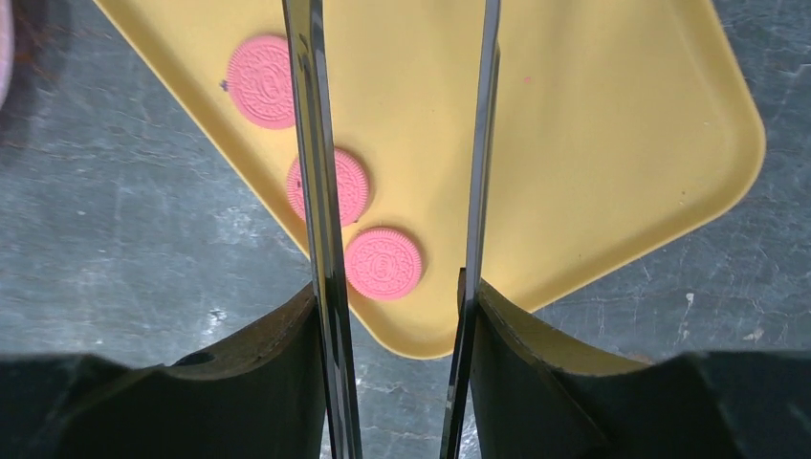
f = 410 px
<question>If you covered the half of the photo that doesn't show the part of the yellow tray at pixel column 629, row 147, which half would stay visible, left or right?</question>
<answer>right</answer>
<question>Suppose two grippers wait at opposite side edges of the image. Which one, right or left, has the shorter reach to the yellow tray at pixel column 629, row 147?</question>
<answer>right</answer>
